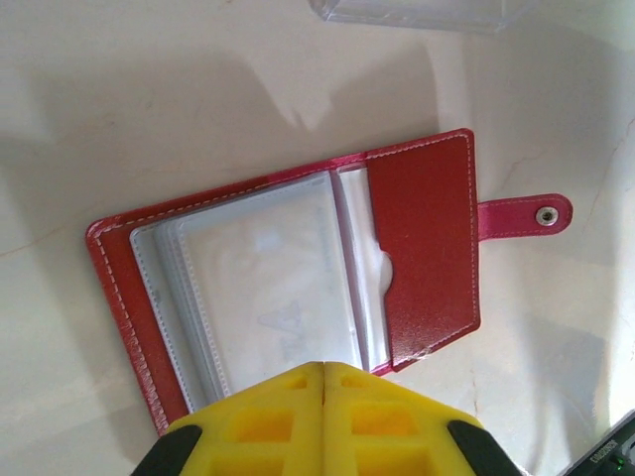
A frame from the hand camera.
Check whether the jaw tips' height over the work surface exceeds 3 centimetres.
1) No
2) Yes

2

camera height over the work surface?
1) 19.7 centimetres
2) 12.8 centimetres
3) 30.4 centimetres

2

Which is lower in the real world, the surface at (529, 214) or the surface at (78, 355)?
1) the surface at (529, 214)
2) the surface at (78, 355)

2

